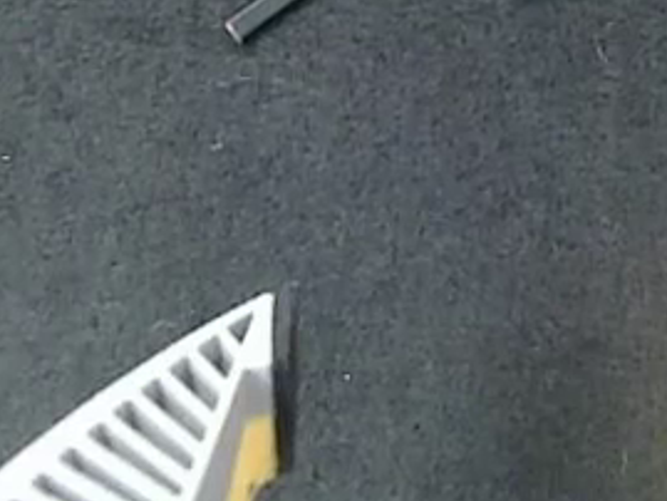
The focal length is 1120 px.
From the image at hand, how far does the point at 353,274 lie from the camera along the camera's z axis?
0.192m

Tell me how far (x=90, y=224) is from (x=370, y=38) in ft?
0.201

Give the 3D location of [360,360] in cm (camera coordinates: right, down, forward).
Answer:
(0.4, 1.8, 18.7)

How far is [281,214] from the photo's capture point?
197mm

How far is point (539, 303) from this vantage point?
0.189 metres

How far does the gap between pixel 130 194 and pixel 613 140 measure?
8.6 cm

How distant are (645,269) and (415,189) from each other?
0.041 m

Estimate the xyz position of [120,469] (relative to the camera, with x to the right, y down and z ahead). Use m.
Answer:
(-0.018, 0.019, 0.100)

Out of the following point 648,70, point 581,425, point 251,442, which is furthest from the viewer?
point 648,70

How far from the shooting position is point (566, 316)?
0.617 ft

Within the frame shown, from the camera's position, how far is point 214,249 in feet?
0.640

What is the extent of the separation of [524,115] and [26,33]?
0.095m

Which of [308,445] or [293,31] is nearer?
[308,445]

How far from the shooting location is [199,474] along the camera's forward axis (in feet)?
0.326

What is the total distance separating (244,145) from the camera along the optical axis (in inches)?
7.93

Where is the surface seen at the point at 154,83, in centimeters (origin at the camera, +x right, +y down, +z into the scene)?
(-3.3, -3.1, 20.7)

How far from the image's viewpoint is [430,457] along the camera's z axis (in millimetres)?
181

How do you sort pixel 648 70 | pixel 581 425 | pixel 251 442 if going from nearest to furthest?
pixel 251 442 < pixel 581 425 < pixel 648 70

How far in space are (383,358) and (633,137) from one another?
0.060 meters

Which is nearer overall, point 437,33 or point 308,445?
point 308,445

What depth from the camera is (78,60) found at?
0.209 meters

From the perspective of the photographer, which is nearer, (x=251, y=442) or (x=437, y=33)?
(x=251, y=442)

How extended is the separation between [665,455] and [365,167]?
0.068 m
